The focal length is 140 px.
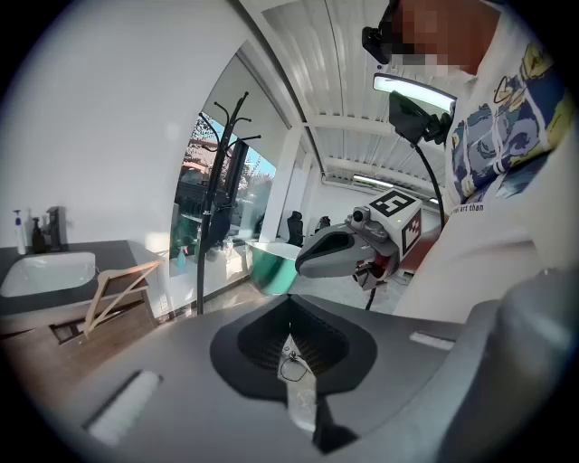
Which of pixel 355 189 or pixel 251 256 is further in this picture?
pixel 355 189

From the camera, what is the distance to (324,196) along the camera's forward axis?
13.757 feet

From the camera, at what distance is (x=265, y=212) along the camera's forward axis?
225.5 cm

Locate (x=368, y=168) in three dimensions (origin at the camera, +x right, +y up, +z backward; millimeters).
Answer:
(2071, 1614, -3057)

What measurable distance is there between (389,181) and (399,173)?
45.3 centimetres

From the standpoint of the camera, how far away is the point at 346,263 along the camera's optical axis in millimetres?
148

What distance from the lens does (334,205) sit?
163.17 inches

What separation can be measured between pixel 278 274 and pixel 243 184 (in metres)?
1.181

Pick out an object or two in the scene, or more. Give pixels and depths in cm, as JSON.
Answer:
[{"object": "coat rack", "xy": [212, 190], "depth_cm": 71.0}]

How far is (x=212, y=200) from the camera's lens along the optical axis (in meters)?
0.727

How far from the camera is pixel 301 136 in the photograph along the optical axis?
7.411 ft

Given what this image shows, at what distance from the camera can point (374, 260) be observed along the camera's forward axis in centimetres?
14.9

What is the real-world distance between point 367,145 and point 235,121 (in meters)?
2.713

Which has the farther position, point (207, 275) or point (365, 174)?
point (365, 174)

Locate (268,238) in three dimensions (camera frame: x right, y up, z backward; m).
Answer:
(-0.346, -0.126, -2.328)

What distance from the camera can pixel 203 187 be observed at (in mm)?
1151

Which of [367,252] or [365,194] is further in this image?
[365,194]

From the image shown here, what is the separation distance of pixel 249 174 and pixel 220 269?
123.4 cm
